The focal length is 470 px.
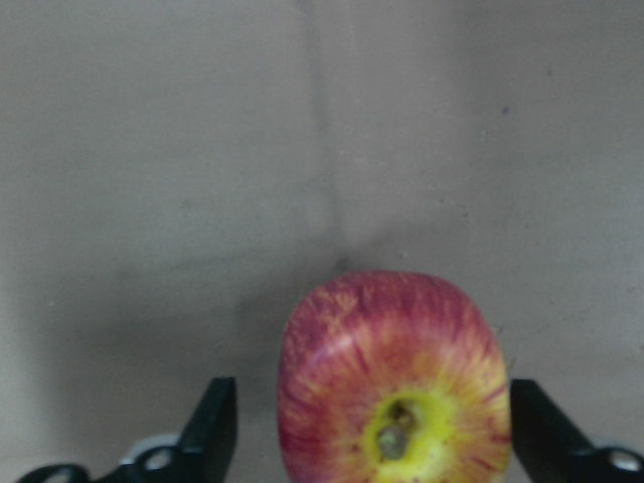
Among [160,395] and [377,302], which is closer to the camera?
[377,302]

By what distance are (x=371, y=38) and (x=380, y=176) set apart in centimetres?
5.1

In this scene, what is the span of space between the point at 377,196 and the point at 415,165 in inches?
0.73

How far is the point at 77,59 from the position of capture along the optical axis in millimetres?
172

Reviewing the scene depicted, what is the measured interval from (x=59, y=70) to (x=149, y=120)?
3.7 centimetres

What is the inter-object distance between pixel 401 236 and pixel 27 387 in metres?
0.160

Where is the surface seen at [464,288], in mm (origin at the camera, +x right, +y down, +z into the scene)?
(54, 19, 183)

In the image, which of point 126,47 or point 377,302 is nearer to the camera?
point 377,302

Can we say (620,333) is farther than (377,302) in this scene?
Yes

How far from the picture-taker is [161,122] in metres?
0.175

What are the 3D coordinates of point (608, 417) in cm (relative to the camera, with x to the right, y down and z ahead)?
(11.6, 7.3, 19.1)

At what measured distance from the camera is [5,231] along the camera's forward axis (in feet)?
0.584

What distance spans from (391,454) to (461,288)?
7.9 centimetres

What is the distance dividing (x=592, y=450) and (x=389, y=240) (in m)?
0.095

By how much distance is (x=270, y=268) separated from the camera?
18.1cm

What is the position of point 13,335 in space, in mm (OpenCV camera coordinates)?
(-123, 37, 183)

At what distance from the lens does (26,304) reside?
0.181 meters

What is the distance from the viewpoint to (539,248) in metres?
0.182

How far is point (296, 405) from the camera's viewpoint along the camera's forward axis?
0.126 m

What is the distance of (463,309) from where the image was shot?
0.134 metres

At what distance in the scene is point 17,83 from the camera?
172 mm
